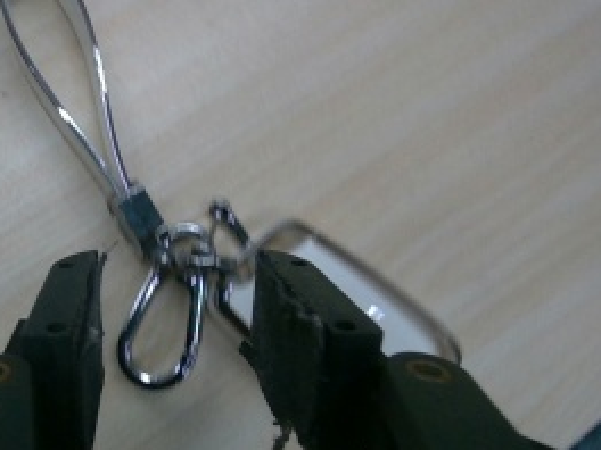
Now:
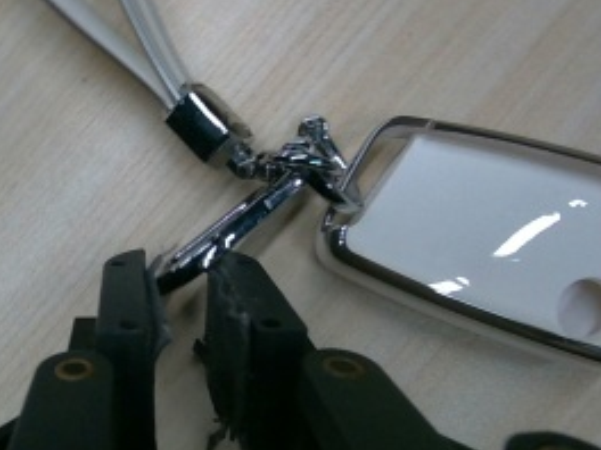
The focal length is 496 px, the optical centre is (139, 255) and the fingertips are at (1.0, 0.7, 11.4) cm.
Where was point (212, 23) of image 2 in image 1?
[122, 84]
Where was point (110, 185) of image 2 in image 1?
out of view
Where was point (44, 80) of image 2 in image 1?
out of view
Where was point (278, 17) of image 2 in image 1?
[176, 98]
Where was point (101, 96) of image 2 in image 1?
[13, 111]
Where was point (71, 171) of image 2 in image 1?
out of view
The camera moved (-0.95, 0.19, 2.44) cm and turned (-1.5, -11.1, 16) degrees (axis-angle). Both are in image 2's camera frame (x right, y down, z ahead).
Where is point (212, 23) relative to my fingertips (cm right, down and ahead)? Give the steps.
Match in image 1: (122, 84)
Lens distortion: small
Without the rotation = (122, 84) rotated by (1.5, 11.1, -16) degrees = (169, 67)
Disparity in y = 67 - 23 = 44 px
Pixels from centre = 67 - 255 = -188 px
Depth = (focal length × move down - pixels from centre × move ahead) / disparity = (496 × 0.19 - (-188) × 2.44) / 44 = (94.24 - (-458.72)) / 44 = 552.96 / 44 = 12.6 cm
Right of the camera = (x - centre x) × depth / focal length = (212 - 139) × 12.6 / 496 = 1.9 cm
Down from the camera = (y - centre y) × depth / focal length = (23 - 255) × 12.6 / 496 = -5.9 cm
From the fingertips = (right, down, depth) - fingertips = (1.9, -5.9, 12.6) - (1.0, 0.7, 11.4) = (0.9, -6.6, 1.2) cm
Between the fingers? no
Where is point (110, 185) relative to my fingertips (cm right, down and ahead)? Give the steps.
Match in image 1: out of view, so can't triangulate
Estimated depth ≈ 11.9 cm
Right of the camera = (x - centre x) × depth / focal length = (110 - 139) × 11.9 / 496 = -0.7 cm
Down from the camera = (y - centre y) × depth / focal length = (185 - 255) × 11.9 / 496 = -1.7 cm
From the fingertips = (right, down, depth) - fingertips = (-0.7, -1.7, 11.9) - (1.0, 0.7, 11.4) = (-1.7, -2.4, 0.5) cm
Between the fingers? no
